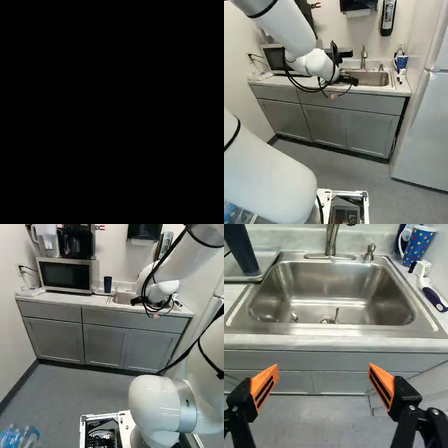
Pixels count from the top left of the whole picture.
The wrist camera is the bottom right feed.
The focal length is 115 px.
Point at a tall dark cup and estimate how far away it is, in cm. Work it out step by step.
Location: (238, 245)
Opposite edges: (230, 251), (250, 241)
Span in the image = √((250 − 230)² + (251 − 241)²) = 22 px
Real span ≈ 8.0 cm
Distance from the camera = focal length × real span ÷ span in the image = 115 × 8.0 ÷ 22 = 41.8 cm
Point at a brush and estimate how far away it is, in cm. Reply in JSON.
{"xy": [432, 294], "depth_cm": 37.8}
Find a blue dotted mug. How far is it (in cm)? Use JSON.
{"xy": [419, 245], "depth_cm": 45.5}
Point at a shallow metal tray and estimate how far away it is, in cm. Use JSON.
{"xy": [265, 259], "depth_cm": 54.9}
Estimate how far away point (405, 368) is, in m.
0.418
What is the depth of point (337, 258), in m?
0.560
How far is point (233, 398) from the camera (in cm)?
10.4
